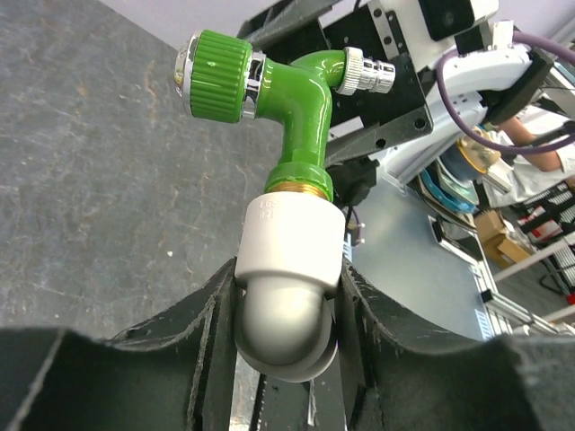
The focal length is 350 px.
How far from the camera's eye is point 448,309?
69.8 cm

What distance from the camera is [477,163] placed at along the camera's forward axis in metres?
0.856

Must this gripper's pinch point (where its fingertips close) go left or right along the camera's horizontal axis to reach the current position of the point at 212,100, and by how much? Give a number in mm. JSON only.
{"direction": "left", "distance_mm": 32}

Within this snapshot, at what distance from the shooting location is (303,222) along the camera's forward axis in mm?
115

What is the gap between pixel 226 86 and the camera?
0.146 m

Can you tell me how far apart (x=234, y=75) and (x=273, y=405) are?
36.4 centimetres

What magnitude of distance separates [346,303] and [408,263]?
25.72 inches

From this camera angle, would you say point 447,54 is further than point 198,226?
No

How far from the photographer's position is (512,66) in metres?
0.454

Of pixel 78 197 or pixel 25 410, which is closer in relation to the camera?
pixel 25 410

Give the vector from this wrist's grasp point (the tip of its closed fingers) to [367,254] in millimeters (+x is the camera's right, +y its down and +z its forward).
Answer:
(140, 52, 509)

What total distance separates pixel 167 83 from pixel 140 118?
0.412 ft

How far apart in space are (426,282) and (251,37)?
2.045 ft

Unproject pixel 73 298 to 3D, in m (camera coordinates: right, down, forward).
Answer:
(-0.217, 0.081, 0.345)

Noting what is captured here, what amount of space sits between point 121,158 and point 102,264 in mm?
167

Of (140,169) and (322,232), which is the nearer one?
(322,232)

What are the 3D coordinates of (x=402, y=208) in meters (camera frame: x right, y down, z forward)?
(0.265, -0.019, 0.848)

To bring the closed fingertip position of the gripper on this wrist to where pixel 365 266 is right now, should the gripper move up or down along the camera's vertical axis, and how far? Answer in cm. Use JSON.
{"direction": "down", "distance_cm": 7.1}

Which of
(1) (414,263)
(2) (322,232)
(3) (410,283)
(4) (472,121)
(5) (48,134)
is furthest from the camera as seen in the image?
(1) (414,263)

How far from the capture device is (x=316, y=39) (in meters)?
0.262

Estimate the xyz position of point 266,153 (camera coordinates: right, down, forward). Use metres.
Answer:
(-0.051, -0.121, 0.678)

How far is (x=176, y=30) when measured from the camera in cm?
73.3

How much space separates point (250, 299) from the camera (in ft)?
0.372

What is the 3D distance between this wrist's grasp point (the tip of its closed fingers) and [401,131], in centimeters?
16.3

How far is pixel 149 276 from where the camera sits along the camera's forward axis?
1.322 ft

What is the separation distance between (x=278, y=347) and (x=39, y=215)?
0.381 metres

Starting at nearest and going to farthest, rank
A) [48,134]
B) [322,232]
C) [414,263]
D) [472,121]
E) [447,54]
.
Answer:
1. [322,232]
2. [447,54]
3. [48,134]
4. [472,121]
5. [414,263]
